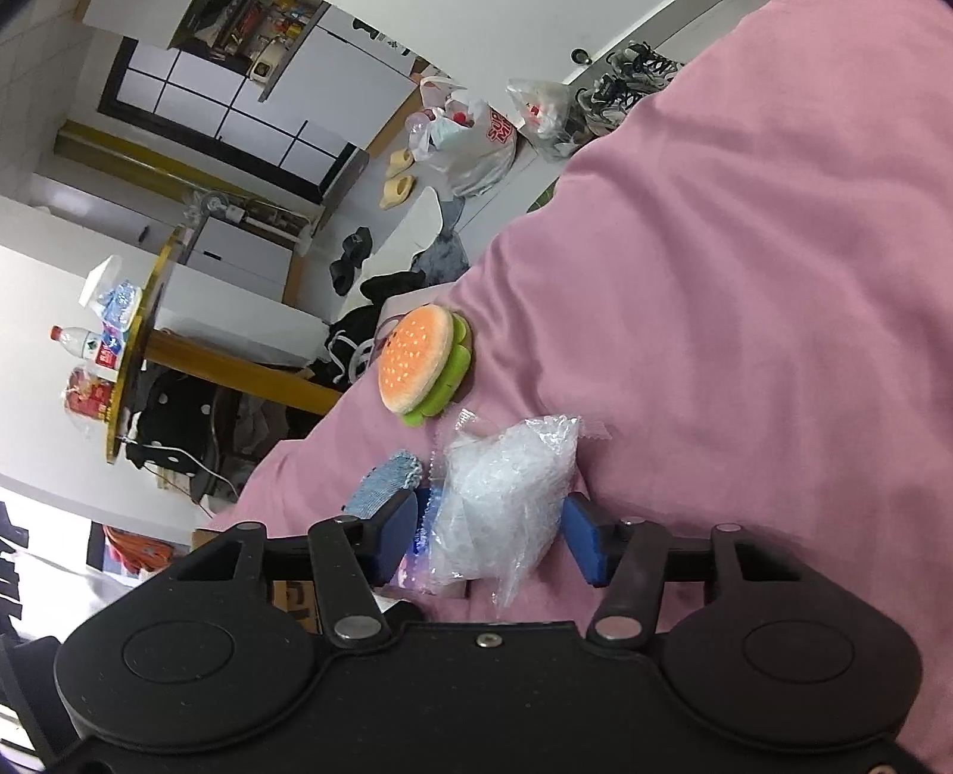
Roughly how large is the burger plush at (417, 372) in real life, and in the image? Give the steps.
Real size ≈ 5.7 cm
Edges: (395, 413), (451, 312)
Size in pixels = √((451 - 395)² + (413 - 312)²) = 115 px
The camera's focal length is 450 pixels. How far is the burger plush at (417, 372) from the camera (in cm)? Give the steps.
Distance = focal length × real size / size in pixels = 450 × 5.7 / 115 = 22.3 cm
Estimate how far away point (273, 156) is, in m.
2.358
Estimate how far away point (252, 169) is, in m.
2.368
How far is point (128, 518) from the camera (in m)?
1.192
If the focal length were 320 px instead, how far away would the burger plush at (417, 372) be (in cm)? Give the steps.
Distance = focal length × real size / size in pixels = 320 × 5.7 / 115 = 15.9 cm
